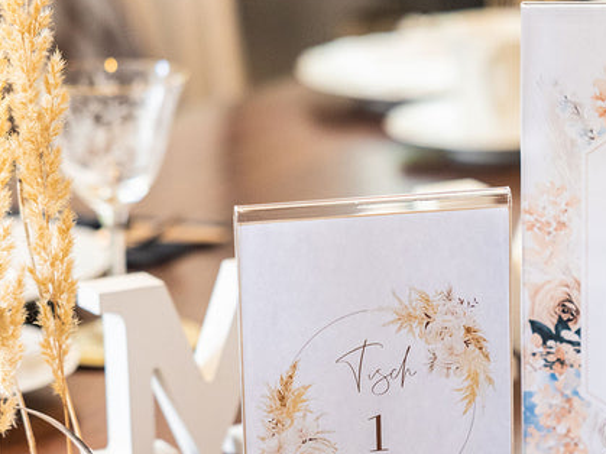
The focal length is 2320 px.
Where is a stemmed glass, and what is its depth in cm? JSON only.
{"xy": [117, 136], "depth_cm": 129.0}
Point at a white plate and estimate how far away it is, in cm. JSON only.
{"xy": [381, 67], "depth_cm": 181.6}
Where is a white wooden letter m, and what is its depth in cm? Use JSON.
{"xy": [165, 375], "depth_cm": 104.7}
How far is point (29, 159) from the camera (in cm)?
86.6
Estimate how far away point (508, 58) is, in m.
1.570
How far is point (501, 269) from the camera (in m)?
0.916
